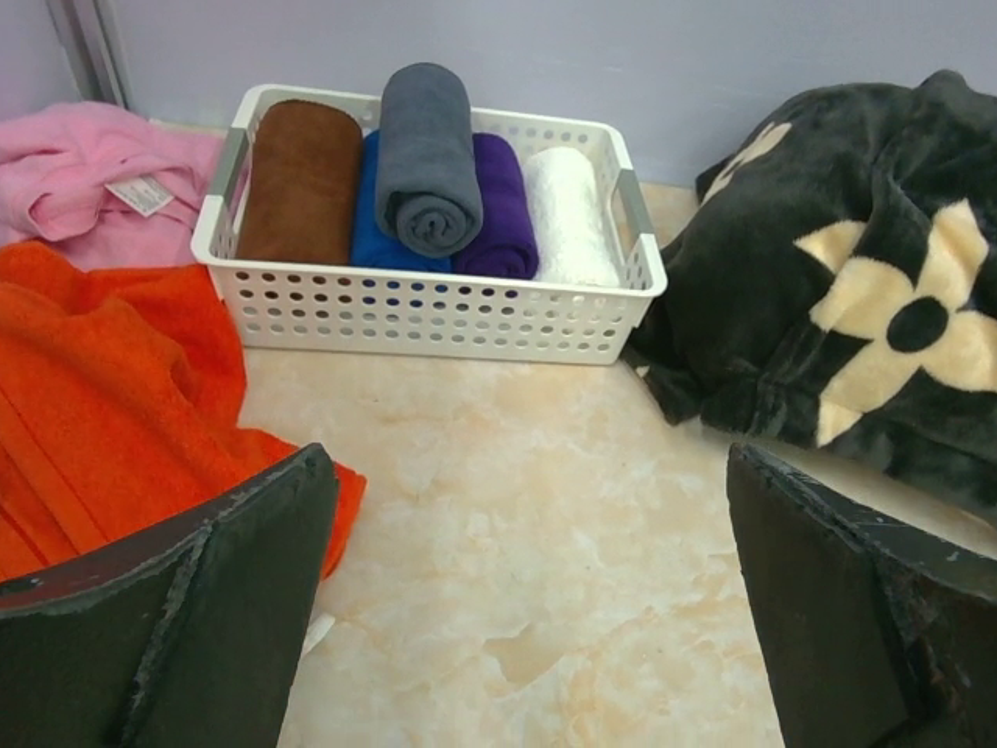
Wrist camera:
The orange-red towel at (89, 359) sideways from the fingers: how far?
21.0 centimetres left.
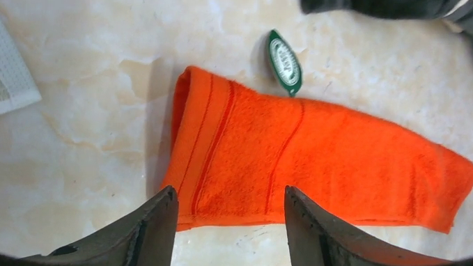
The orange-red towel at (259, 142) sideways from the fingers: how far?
2.2 centimetres right.
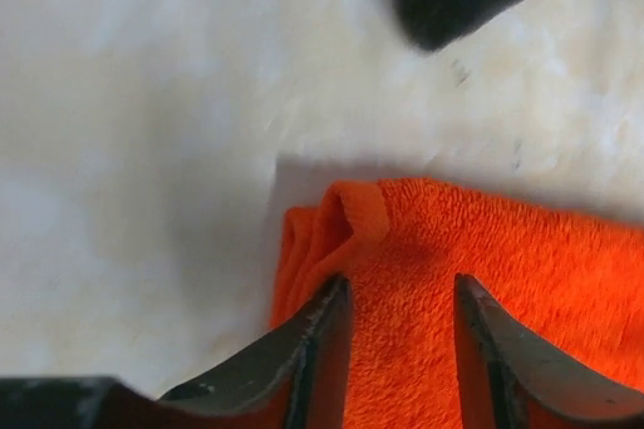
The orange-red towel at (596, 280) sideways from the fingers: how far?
7.5 centimetres right.
